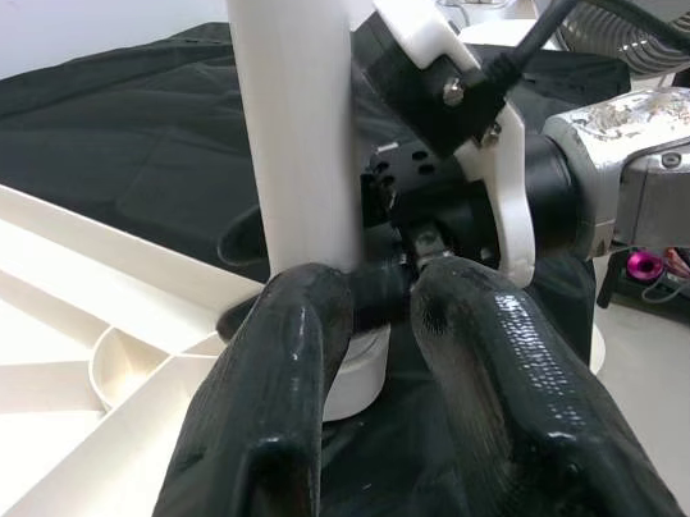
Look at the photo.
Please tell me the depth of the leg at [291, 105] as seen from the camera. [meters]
Around 0.151 m.
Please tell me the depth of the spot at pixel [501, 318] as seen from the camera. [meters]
Around 0.070 m.
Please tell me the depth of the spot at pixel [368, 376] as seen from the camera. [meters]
Around 0.212 m.
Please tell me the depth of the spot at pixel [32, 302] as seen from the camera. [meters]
Around 0.263 m.
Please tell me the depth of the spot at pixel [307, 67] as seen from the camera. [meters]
Around 0.146 m.
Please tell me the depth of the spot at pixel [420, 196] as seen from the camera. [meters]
Around 0.179 m.
